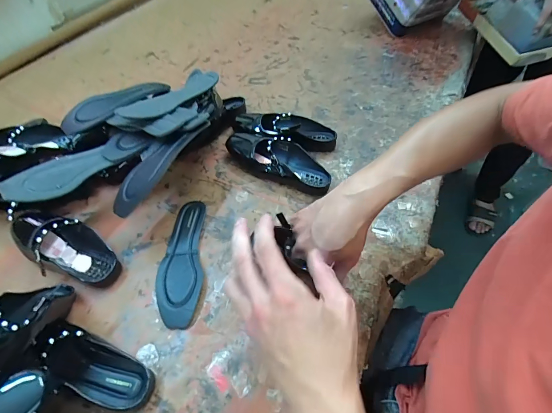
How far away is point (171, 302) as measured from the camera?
0.48 meters

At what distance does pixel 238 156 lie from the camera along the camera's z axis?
2.023 feet

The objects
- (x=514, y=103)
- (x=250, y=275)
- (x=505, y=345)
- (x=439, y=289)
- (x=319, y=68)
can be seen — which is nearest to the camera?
(x=250, y=275)

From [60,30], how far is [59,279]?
95.5 cm

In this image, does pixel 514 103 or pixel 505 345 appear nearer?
pixel 505 345

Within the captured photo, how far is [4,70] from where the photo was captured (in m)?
0.90

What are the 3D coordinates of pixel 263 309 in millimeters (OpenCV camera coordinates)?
(-10, 82, 247)

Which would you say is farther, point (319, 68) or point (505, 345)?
point (319, 68)

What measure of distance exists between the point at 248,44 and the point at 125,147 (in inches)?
24.15

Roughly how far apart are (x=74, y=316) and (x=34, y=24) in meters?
1.00

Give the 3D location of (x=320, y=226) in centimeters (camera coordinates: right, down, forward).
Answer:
(5.2, 2.3, 35.7)

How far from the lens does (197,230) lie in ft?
1.81

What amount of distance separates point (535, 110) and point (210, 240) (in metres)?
0.48

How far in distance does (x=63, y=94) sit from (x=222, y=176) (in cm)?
58.6

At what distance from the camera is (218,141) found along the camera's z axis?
2.219 feet

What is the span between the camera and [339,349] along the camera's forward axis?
0.23 meters

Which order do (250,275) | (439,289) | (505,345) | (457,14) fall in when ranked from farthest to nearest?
(439,289)
(457,14)
(505,345)
(250,275)

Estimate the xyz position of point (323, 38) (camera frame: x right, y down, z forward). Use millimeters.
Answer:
(144, -515, 906)

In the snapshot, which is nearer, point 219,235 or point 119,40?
point 219,235

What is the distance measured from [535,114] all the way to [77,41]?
1.29 metres

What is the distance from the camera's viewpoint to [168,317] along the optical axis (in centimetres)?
46.6

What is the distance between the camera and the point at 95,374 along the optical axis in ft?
1.37

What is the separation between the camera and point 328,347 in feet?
0.75
